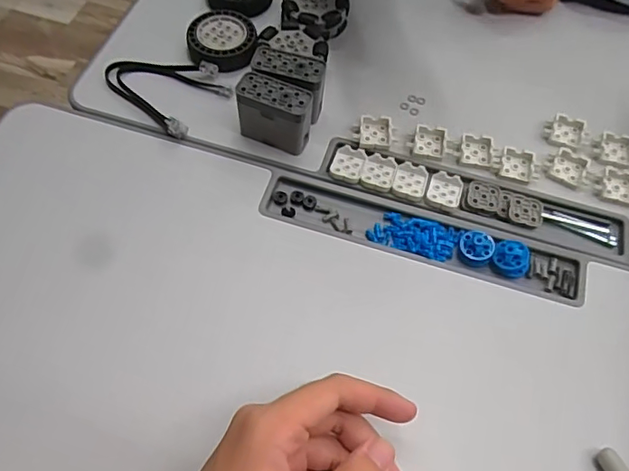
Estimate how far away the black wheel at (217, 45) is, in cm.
46.6
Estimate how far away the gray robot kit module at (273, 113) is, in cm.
41.0
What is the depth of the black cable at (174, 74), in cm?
44.4
